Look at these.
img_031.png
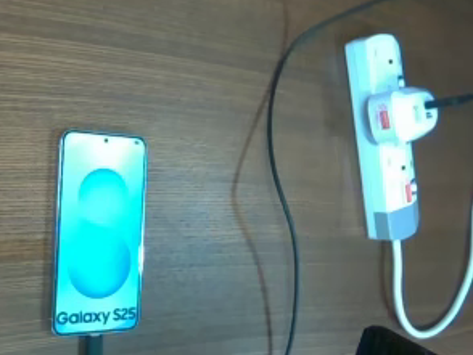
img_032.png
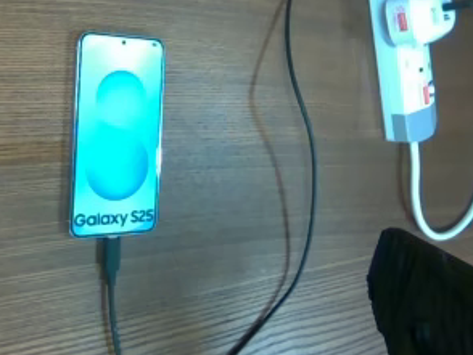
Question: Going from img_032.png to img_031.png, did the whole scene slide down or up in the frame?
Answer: down

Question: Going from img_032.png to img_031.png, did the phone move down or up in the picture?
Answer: down

